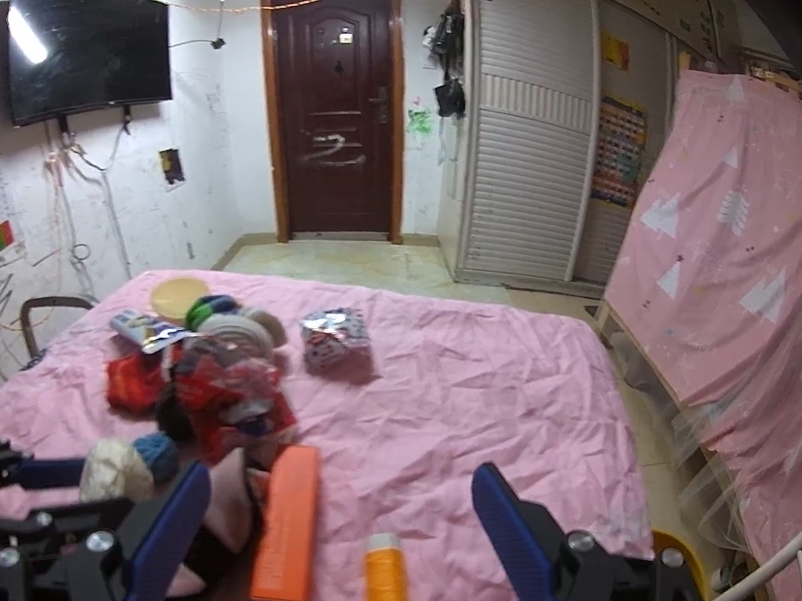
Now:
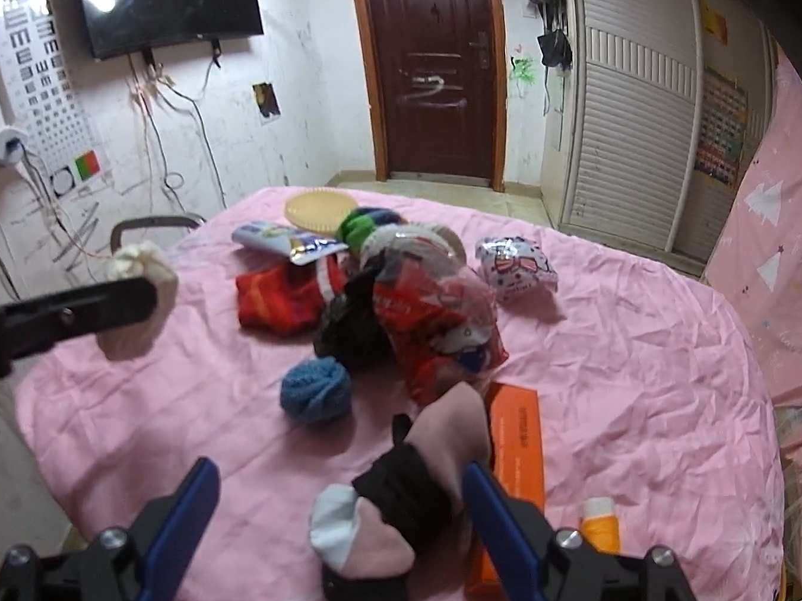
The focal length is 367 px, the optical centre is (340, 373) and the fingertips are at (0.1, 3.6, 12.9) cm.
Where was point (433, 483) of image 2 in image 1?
[206, 525]
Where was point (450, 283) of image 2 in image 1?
[237, 368]
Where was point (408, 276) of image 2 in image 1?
[202, 366]
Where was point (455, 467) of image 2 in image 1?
[221, 517]
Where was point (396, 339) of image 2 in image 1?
[192, 415]
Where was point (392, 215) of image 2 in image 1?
[229, 301]
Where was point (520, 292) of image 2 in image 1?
[333, 360]
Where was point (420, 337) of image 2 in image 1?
[210, 413]
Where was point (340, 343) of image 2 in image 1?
[168, 419]
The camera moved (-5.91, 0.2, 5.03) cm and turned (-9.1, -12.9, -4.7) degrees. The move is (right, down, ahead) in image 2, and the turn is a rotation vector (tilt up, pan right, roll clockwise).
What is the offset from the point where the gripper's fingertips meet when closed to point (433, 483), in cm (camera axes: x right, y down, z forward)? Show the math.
Match in image 1: (206, 525)
Lens distortion: too large to triangulate
Depth ≈ 11.4 cm
Right of the camera ≈ 3.1 cm
Down from the camera ≈ 3.6 cm
From the fingertips = (right, down, depth) − fingertips = (3.1, 3.6, 11.4) − (0.1, 3.6, 12.9) = (3.0, 0.0, -1.5) cm
Between the fingers? maybe
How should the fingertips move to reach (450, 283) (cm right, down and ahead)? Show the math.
Match in image 1: (237, 368)
Lens distortion: too large to triangulate
Depth ≈ 14.6 cm
Right of the camera ≈ 4.6 cm
Down from the camera ≈ -3.8 cm
From the fingertips = (right, down, depth) − fingertips = (4.6, -3.8, 14.6) − (0.1, 3.6, 12.9) = (4.5, -7.4, 1.7) cm
Between the fingers? no
